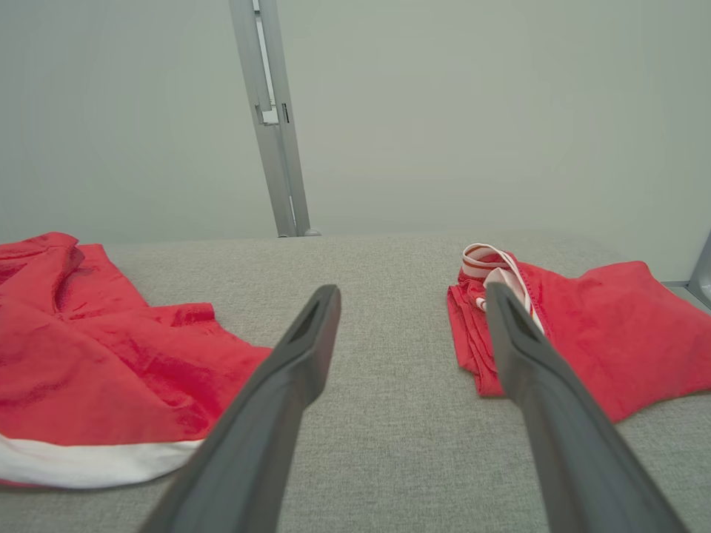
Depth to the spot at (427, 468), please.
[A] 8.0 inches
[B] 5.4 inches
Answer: A
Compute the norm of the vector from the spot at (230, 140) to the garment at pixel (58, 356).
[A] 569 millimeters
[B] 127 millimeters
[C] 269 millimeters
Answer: A
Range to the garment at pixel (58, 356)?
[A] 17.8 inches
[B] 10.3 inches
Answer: B
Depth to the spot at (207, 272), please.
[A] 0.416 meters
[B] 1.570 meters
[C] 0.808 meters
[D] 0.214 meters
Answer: A
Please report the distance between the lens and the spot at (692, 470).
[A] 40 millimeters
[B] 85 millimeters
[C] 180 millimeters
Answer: C
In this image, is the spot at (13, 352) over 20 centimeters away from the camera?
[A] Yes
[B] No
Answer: A
